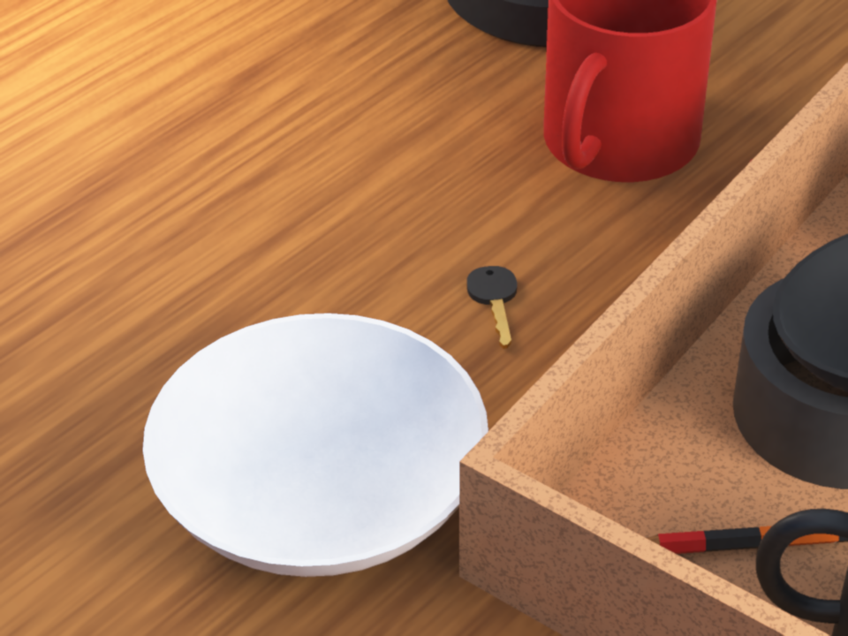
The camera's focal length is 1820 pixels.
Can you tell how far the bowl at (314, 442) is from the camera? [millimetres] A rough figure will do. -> approx. 855 mm
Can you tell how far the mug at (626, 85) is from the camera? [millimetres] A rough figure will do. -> approx. 956 mm
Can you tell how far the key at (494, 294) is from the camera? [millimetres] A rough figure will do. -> approx. 930 mm
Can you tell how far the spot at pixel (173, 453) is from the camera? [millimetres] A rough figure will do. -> approx. 822 mm
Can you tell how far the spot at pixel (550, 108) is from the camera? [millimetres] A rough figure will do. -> approx. 1003 mm
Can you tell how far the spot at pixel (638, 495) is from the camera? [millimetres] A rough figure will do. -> approx. 830 mm
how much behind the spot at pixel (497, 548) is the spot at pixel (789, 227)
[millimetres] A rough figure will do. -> approx. 183 mm
